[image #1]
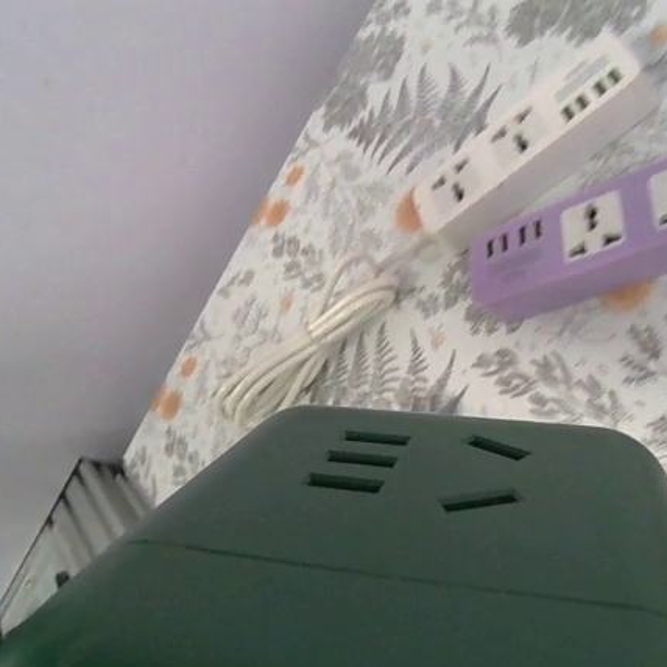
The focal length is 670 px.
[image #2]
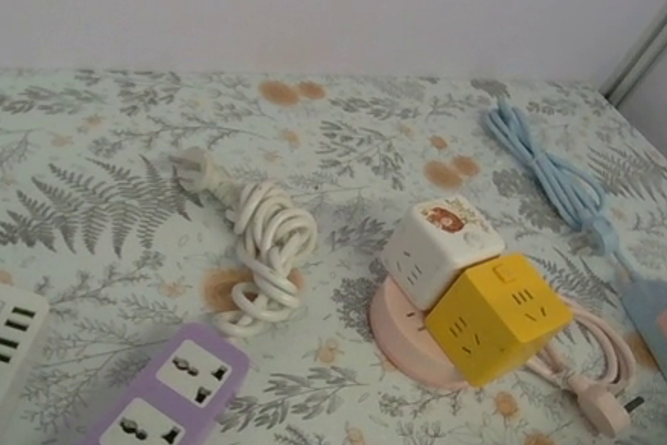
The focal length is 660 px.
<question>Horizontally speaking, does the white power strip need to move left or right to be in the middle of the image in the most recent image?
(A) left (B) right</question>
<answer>B</answer>
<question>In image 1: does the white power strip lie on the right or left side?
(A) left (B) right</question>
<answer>B</answer>
